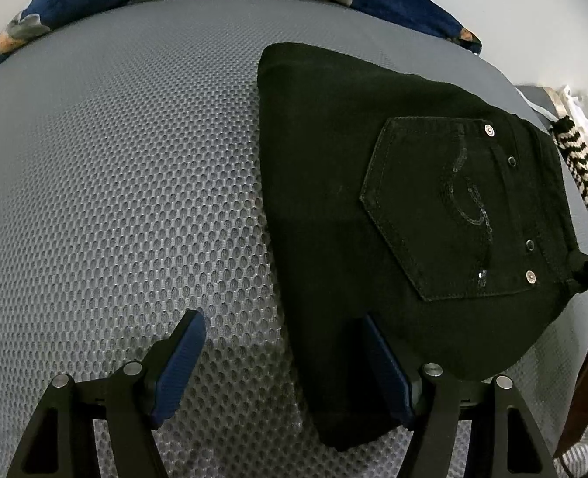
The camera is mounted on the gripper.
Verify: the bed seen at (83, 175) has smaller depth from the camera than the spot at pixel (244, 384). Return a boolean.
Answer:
False
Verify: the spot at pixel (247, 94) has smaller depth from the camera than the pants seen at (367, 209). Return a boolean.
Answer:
False
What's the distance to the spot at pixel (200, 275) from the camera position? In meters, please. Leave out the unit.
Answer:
0.12
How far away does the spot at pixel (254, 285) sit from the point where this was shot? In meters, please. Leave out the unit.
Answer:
0.13
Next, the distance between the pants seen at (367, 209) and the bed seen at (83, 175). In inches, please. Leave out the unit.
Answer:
7
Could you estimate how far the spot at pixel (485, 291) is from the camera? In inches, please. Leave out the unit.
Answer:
5
